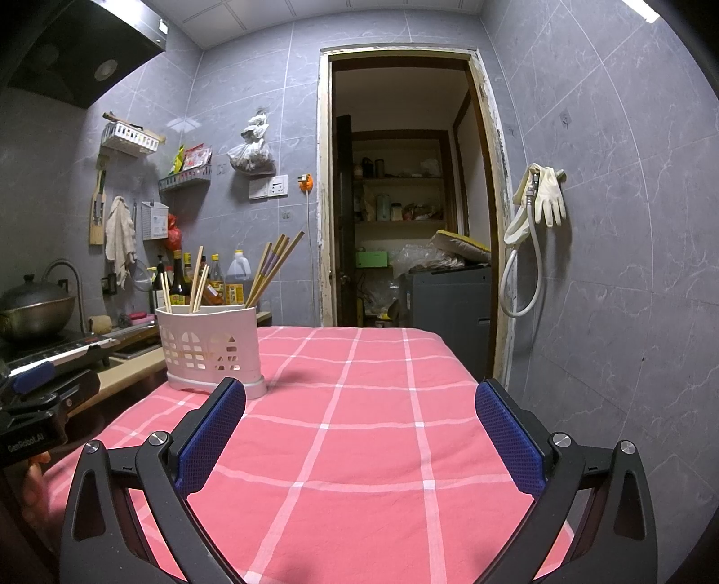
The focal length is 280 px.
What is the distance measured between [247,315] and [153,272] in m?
0.945

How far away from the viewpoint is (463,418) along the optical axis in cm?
27.9

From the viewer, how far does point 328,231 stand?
103.1 centimetres

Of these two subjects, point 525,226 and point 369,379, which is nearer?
point 369,379

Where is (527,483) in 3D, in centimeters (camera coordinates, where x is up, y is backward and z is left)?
(-5.5, -5.7, -5.1)

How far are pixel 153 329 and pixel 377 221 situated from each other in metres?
1.949

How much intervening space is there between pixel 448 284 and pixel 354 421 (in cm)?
116.4

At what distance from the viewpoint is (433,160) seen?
208.5 centimetres

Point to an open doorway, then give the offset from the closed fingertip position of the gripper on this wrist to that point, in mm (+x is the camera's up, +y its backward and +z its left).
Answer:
(405, 202), offset (856, -2083, -405)

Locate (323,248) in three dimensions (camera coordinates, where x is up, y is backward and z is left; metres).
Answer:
(0.194, -1.031, 0.126)

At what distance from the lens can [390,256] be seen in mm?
2258

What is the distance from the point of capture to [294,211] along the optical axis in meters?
1.013

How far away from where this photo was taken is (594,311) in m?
0.558

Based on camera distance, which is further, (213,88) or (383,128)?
(383,128)

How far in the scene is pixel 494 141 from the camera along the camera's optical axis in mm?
899

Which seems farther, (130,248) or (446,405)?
(130,248)

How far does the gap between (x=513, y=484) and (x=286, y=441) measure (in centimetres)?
22.3

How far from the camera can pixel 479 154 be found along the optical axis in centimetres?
146.5
